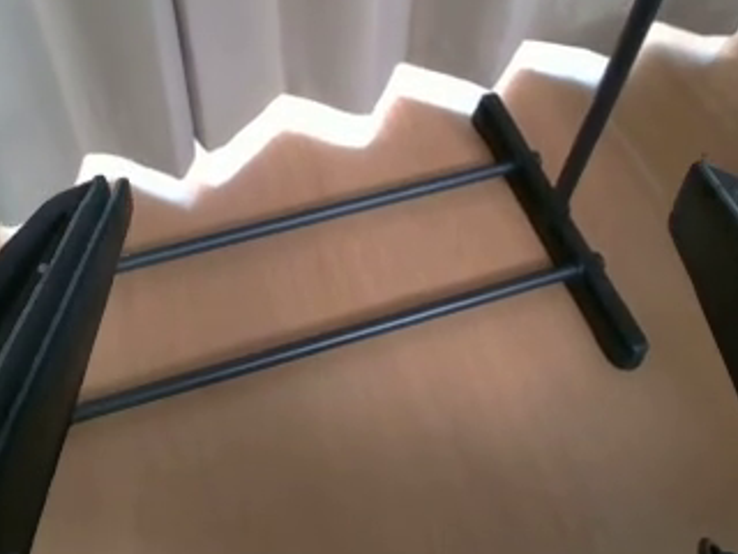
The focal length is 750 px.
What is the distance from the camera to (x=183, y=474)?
30.25 inches

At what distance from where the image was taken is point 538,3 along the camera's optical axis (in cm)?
101.1

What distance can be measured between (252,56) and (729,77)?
73.5 centimetres

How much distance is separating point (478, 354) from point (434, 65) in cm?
41.3

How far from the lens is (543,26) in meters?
1.06

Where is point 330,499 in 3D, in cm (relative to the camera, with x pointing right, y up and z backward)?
(-3.8, -22.0, -76.5)

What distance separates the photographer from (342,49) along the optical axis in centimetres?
90.6

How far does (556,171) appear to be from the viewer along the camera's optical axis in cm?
101.1

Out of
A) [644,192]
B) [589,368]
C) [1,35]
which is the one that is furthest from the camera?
[644,192]

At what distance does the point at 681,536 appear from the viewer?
2.525ft

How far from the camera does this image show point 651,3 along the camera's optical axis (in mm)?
658

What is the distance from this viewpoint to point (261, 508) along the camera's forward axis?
2.480 ft

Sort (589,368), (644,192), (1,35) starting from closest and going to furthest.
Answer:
(1,35) < (589,368) < (644,192)

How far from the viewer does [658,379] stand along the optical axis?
858 mm

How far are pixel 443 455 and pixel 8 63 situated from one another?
1.981 ft

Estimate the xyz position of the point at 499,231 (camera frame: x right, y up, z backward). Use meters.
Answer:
(0.162, 0.058, -0.949)

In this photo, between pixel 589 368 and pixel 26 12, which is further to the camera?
pixel 589 368

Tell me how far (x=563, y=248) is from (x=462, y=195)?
0.15 m

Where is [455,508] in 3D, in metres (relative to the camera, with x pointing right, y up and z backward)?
(0.085, -0.229, -0.770)

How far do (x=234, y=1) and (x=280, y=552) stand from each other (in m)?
0.57

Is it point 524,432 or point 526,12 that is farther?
point 526,12

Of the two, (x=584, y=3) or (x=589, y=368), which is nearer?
(x=589, y=368)

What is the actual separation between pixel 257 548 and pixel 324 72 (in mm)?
562
